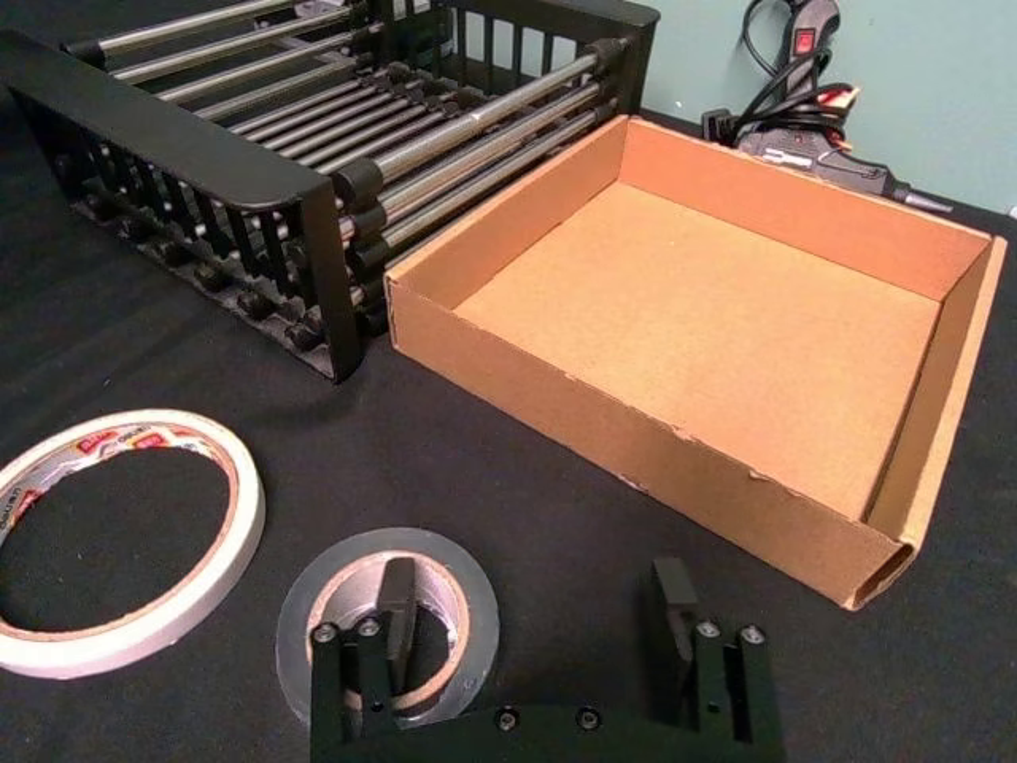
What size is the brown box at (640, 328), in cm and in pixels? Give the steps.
Physical span ≈ 20.3 cm
Endpoints: (415, 254), (953, 433)
Span in the image = √((953 - 415)² + (433 - 254)²) = 567 px
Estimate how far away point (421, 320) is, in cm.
24.8
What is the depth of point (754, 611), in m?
0.199
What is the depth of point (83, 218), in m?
0.342
